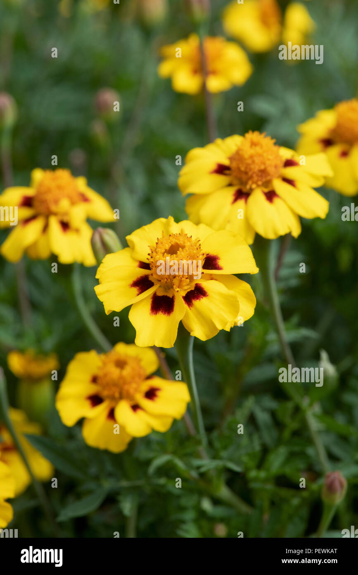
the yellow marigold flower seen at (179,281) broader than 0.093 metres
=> no
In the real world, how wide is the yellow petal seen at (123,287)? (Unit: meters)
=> 0.014 metres
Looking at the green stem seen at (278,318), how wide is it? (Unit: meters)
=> 0.002 metres
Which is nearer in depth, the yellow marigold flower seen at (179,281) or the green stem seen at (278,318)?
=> the yellow marigold flower
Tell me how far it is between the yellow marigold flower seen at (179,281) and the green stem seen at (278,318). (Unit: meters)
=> 0.049 metres
